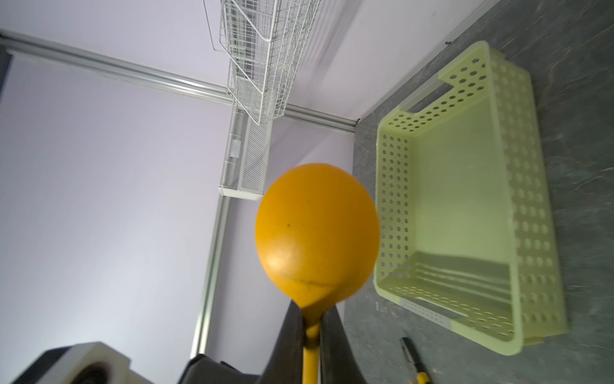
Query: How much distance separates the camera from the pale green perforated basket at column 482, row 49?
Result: 9.4 inches.
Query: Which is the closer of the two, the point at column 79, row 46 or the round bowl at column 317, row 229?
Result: The round bowl at column 317, row 229.
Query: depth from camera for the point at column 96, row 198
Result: 21.8 inches.
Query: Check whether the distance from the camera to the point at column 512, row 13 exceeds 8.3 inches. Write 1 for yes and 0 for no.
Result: 1
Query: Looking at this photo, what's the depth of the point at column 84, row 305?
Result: 20.3 inches.
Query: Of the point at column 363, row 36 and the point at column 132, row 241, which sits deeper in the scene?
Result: The point at column 132, row 241.
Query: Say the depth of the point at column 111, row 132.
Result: 23.0 inches.
